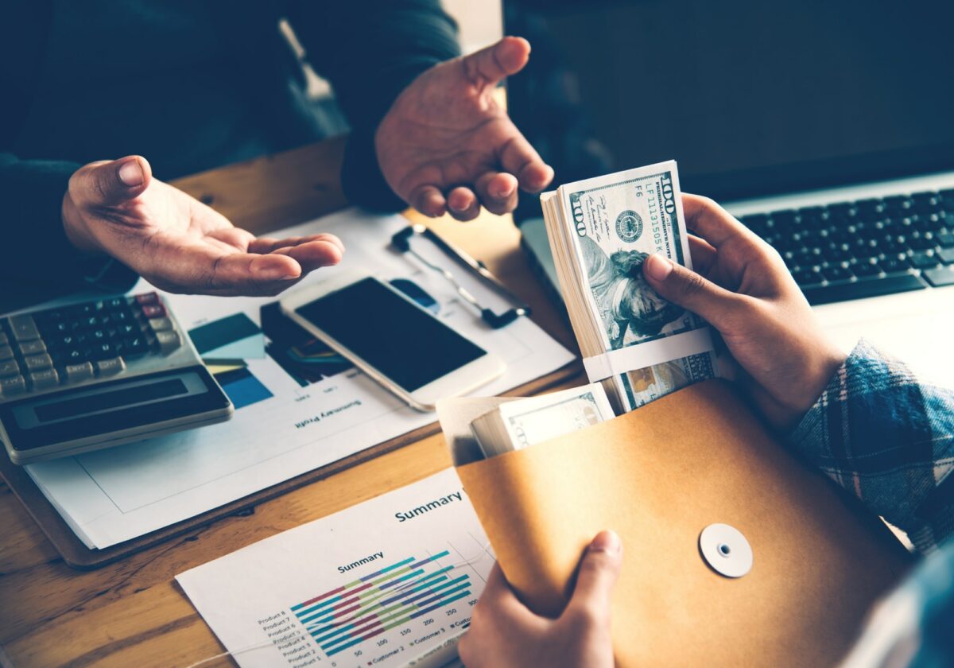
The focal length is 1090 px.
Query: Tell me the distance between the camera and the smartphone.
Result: Approximately 62.4 cm
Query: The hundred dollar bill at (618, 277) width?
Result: Approximately 6.5 cm
